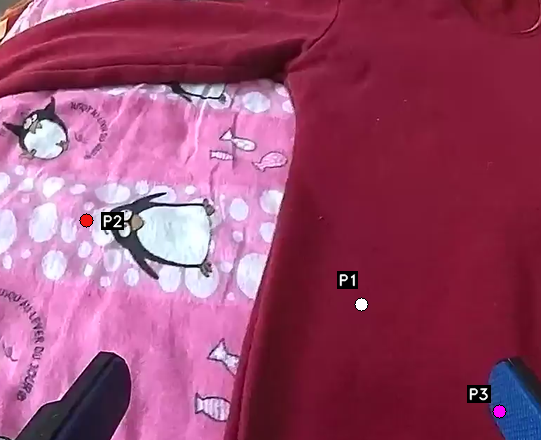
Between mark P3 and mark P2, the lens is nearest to mark P3.
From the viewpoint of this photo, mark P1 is 17 centimetres away.
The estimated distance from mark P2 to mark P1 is 13 centimetres.
